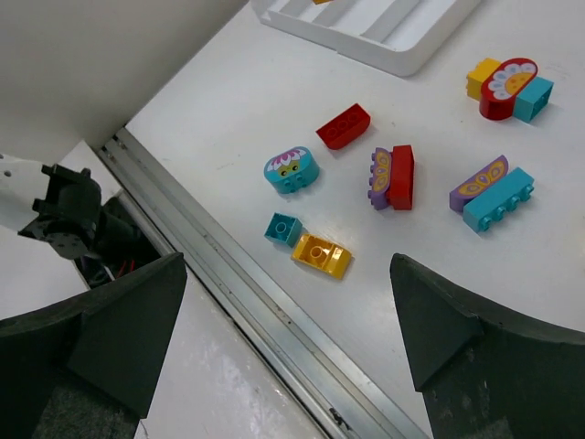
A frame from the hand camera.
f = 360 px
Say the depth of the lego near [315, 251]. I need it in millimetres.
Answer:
390 millimetres
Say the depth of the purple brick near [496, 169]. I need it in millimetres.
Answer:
339 millimetres
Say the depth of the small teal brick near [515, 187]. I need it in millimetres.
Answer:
326 millimetres
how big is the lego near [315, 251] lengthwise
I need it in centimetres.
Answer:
5.8 centimetres
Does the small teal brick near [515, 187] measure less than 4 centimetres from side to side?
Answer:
yep
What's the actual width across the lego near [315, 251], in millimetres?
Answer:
31 millimetres
